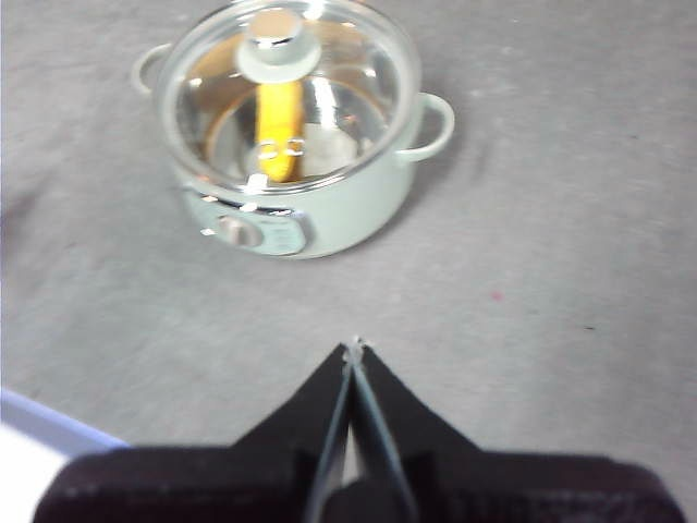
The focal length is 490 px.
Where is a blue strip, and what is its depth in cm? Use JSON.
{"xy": [54, 418], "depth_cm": 45.6}
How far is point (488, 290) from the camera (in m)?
0.486
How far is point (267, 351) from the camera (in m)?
0.473
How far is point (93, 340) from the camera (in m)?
0.485
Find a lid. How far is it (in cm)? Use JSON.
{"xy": [289, 98], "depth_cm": 46.1}
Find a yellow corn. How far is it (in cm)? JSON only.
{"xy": [280, 131], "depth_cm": 46.9}
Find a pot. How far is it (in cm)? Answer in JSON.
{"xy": [328, 213], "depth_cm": 42.4}
